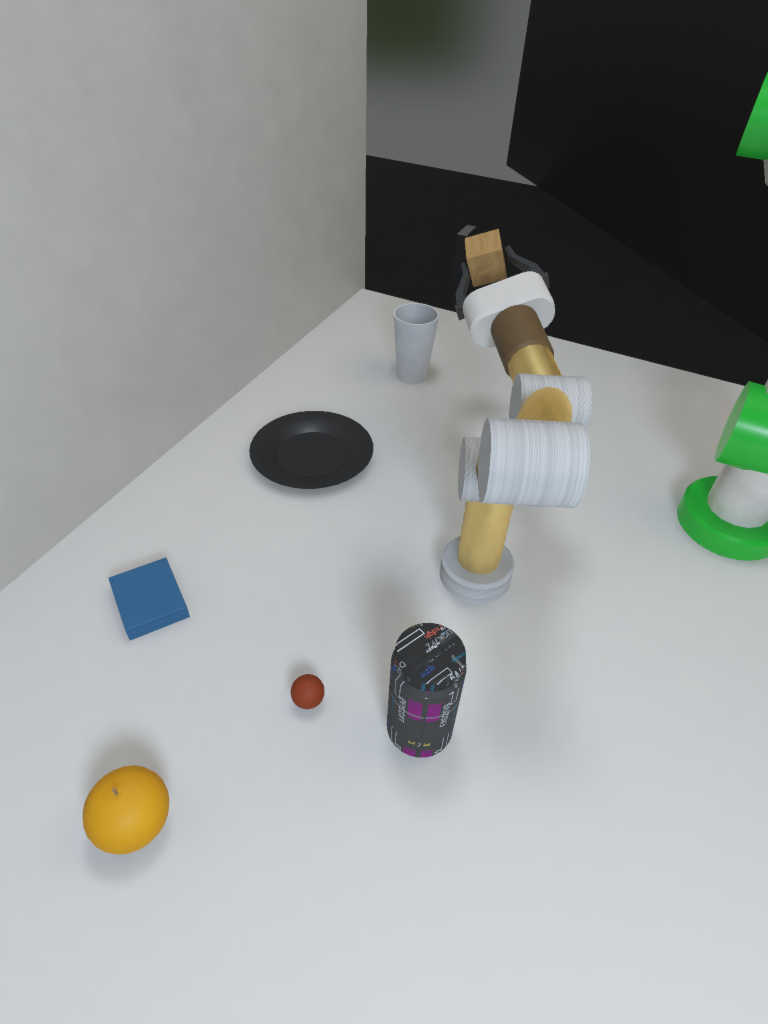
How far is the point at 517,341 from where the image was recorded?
0.676 meters

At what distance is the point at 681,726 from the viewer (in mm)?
621

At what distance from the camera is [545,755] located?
59.6 cm

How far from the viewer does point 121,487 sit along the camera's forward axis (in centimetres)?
83.6

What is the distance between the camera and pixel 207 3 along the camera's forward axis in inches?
27.55

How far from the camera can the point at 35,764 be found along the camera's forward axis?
57.6 centimetres

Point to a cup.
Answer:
[414,340]

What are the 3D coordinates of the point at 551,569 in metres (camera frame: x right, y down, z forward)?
(0.203, 0.070, 0.761)

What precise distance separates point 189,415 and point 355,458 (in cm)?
25.5

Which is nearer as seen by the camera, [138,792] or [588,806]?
[138,792]

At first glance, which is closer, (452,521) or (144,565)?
(144,565)

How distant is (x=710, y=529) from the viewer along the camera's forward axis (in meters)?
0.772

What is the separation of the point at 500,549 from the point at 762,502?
329mm

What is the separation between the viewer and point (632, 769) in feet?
1.931

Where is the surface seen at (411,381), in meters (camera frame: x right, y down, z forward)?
(0.045, -0.215, 1.032)

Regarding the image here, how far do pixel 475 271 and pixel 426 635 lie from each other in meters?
0.503

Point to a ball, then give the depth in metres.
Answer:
[307, 691], 0.601 metres

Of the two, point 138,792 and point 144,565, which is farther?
point 144,565

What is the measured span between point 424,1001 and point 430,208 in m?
4.462
